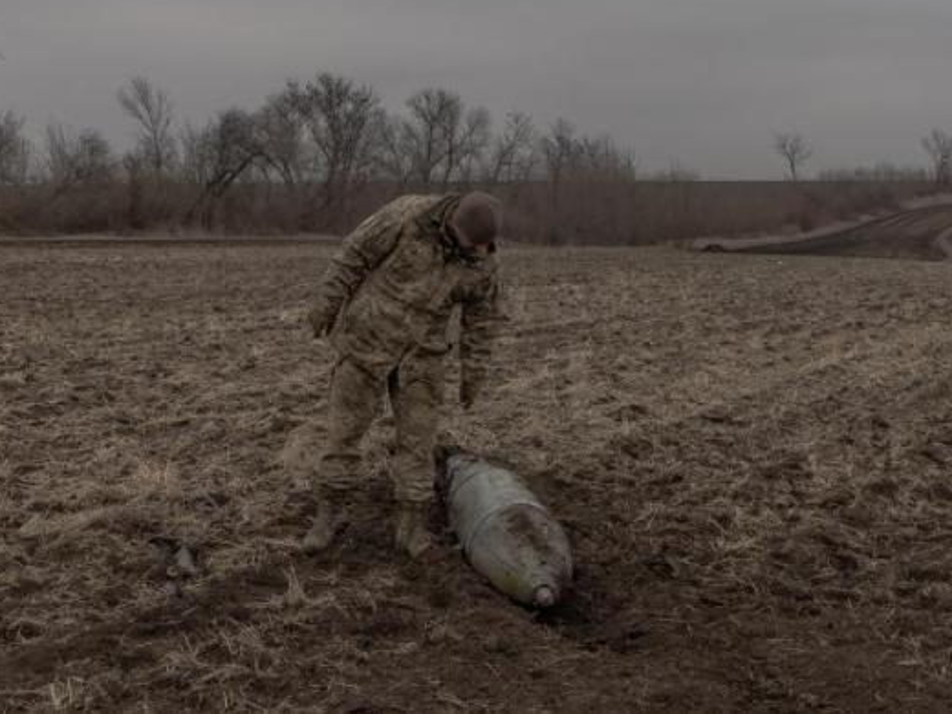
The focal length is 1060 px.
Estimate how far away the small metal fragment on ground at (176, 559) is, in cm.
564.8
